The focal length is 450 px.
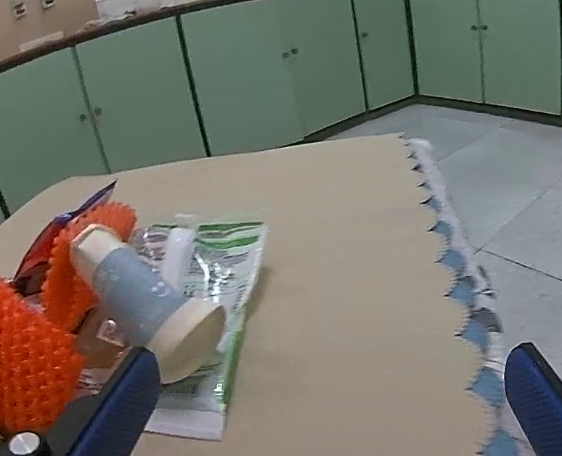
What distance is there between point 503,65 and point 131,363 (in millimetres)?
2340

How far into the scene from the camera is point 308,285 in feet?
0.967

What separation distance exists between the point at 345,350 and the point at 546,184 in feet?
4.781

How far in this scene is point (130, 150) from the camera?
1.680 metres

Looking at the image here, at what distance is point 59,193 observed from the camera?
623 millimetres

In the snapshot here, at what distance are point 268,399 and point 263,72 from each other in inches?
72.75

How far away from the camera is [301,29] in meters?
1.930

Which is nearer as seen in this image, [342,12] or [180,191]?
[180,191]

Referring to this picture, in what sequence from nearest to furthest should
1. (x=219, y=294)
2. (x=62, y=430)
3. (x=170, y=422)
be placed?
(x=62, y=430), (x=170, y=422), (x=219, y=294)

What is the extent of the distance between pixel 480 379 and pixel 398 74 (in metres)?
2.467

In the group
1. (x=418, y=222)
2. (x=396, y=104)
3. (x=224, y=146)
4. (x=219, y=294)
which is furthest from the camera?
(x=396, y=104)

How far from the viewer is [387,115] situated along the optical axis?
94.03 inches

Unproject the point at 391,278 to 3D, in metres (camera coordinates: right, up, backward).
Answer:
(0.071, -0.033, -0.281)

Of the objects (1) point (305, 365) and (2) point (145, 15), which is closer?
(1) point (305, 365)

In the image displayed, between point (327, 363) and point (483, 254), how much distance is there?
1.023 metres

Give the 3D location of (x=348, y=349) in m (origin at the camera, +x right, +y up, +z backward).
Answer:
(0.036, -0.067, -0.236)

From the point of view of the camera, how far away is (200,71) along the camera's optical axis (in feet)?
5.701

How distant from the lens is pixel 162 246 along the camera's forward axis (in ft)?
1.048

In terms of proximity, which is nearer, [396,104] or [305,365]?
[305,365]

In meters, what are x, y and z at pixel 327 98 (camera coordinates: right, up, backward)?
(0.220, 0.641, -2.132)

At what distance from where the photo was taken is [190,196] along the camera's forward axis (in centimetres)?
47.9

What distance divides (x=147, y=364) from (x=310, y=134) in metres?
2.107

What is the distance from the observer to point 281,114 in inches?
79.37
